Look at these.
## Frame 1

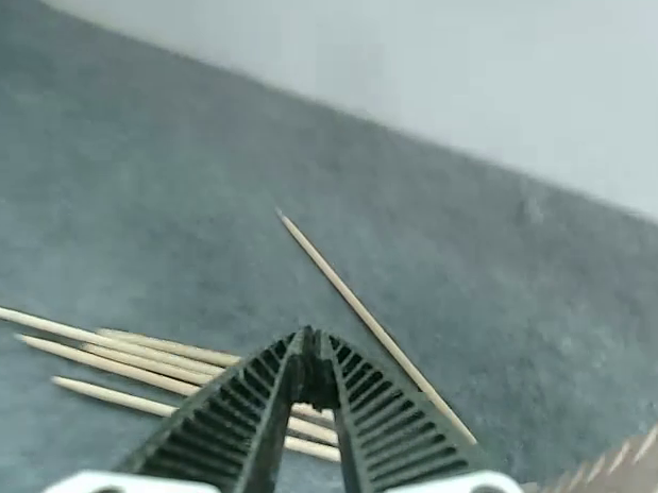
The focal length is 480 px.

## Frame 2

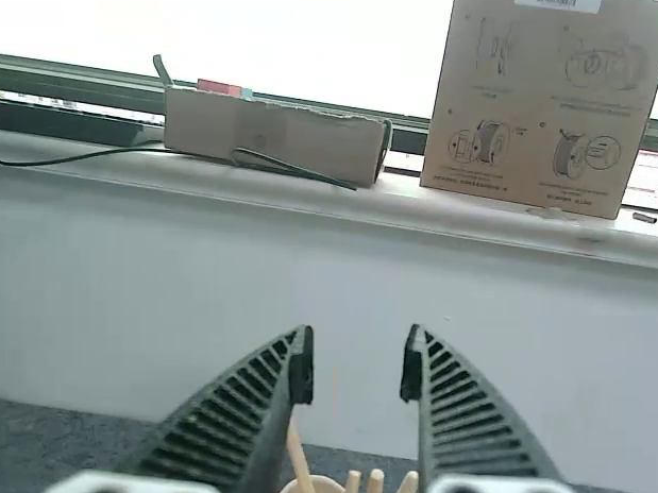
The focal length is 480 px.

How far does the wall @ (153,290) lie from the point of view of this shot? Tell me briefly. Looks like 471 mm.
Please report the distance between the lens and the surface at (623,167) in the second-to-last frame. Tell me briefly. Looks like 391 mm.
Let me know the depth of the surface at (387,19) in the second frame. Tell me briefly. Around 657 mm.
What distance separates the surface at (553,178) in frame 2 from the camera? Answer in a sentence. Its depth is about 437 mm.
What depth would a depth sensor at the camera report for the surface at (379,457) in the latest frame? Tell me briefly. 494 mm.
